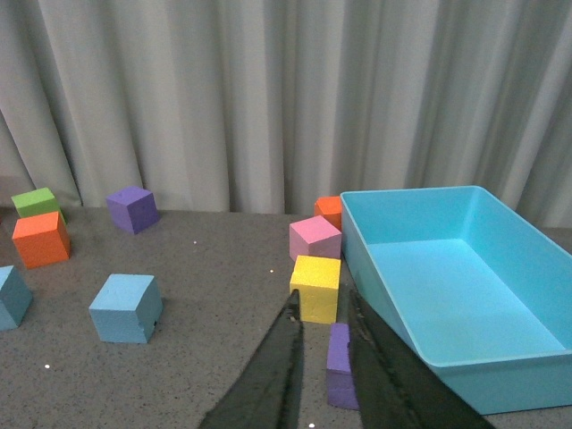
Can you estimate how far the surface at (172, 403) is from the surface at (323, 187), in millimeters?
About 460 mm apart.

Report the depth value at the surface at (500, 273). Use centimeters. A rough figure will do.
Around 52 cm.

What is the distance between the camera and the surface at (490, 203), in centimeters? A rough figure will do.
About 55 cm from the camera.

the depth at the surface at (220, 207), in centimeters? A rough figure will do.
Approximately 72 cm.

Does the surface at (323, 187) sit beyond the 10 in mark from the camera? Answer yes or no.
Yes

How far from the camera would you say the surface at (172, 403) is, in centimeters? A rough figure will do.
Looks like 36 cm.

